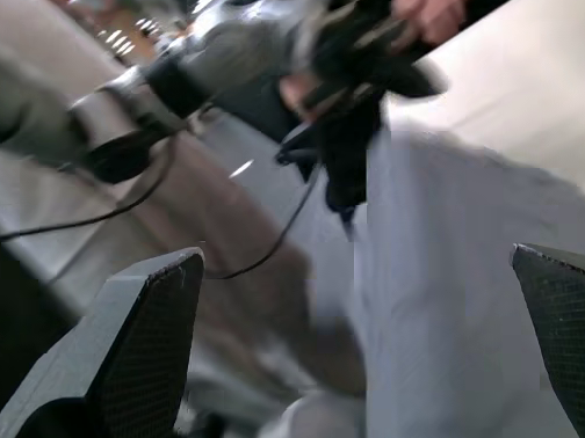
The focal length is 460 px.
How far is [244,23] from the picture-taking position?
368 millimetres

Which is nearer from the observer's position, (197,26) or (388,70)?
(388,70)

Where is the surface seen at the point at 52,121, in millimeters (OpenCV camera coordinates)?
(-184, -75, 358)

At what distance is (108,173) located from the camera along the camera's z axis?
1.340ft

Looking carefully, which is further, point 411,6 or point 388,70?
point 411,6

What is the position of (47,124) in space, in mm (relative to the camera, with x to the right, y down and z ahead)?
(-187, -72, 356)

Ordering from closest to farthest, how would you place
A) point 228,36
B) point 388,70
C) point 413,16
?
point 388,70 → point 228,36 → point 413,16

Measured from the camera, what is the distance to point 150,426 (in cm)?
7.3

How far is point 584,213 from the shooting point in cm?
26.0

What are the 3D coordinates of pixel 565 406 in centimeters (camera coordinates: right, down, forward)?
(5.2, 3.5, 8.2)

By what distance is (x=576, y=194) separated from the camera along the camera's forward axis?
0.902 feet

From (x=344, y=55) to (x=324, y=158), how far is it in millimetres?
79

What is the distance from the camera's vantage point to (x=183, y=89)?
0.39m

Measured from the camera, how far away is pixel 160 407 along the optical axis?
7.7 centimetres

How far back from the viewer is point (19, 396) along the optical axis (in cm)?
6.1

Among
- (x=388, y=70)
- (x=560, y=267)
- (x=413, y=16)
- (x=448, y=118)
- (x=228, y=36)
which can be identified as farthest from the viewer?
(x=413, y=16)

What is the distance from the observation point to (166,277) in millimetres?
83

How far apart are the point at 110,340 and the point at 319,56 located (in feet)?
0.91

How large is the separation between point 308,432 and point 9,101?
346mm

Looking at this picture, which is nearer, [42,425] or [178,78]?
[42,425]

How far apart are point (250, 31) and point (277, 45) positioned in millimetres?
25

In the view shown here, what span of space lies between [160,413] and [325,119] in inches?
10.96

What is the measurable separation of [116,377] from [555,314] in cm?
7.8
